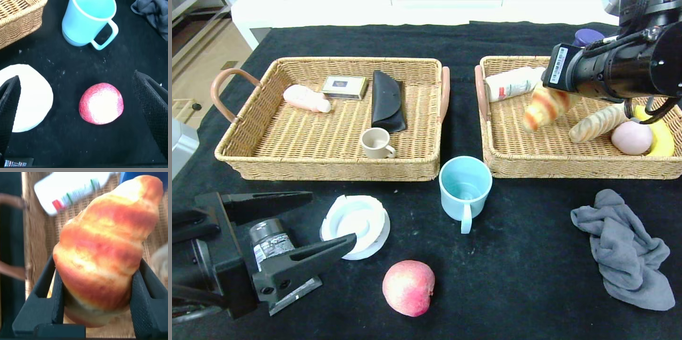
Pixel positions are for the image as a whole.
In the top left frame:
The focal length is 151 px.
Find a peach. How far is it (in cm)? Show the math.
Position in the image: (101, 103)
Edge pixels: (78, 109), (122, 98)
Apparent size = sqrt((122 - 78)^2 + (109 - 98)^2) = 45 px
Actual size: about 7.2 cm
Distance = focal length * actual size / apparent size = 151 * 7.2 / 45 = 24.2 cm
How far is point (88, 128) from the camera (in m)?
0.268
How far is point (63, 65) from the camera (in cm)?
29.4
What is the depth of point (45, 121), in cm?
25.3
